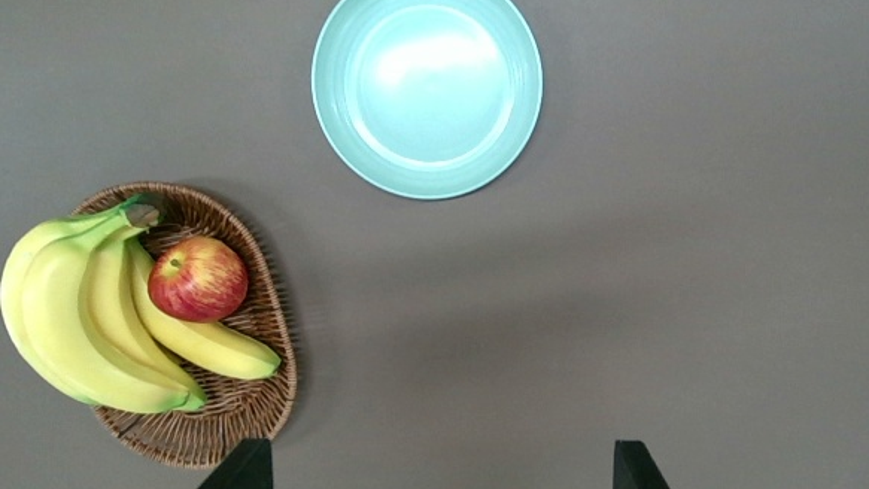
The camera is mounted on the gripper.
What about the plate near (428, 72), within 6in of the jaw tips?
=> no
